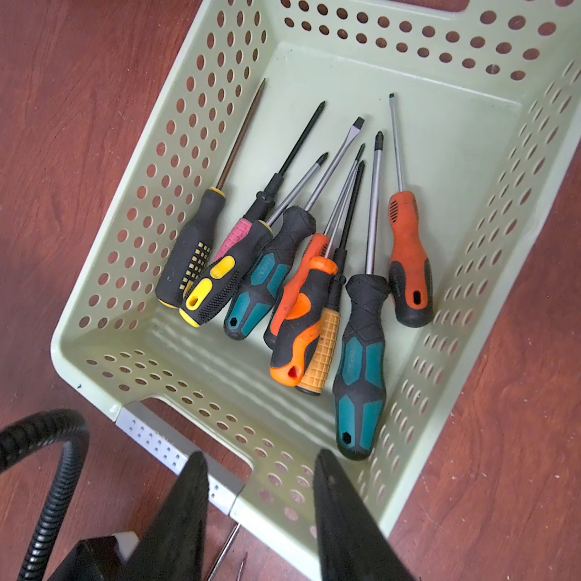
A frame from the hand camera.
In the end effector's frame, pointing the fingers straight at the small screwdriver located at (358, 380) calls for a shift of 55 millimeters to the right and 50 millimeters down.
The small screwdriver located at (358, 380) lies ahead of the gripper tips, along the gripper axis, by 94 millimeters.
